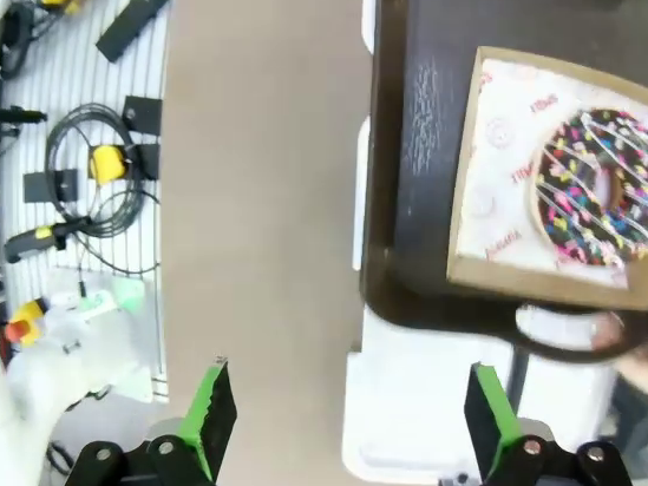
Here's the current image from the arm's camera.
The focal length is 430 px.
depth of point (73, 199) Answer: From the viewpoint of this photo, point (73, 199) is 691 mm away.
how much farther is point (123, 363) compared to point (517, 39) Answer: With point (517, 39) set to zero depth, point (123, 363) sits at 456 mm.
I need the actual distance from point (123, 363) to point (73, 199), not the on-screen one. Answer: As the crow flies, point (123, 363) to point (73, 199) is 310 mm.
